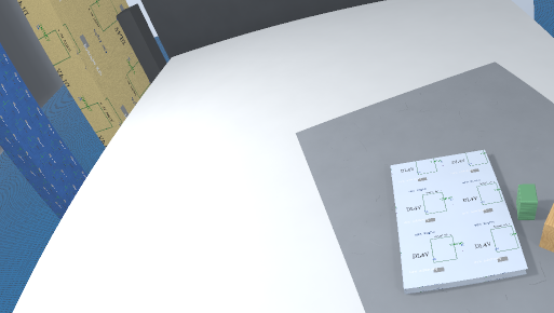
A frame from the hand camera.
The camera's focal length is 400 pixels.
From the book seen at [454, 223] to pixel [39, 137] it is 201.5 cm.
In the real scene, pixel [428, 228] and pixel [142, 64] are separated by 185.2 cm, point to point.
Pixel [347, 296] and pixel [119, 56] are 174.1 cm apart.
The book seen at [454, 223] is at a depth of 43.6 cm.
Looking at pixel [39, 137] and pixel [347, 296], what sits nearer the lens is pixel [347, 296].
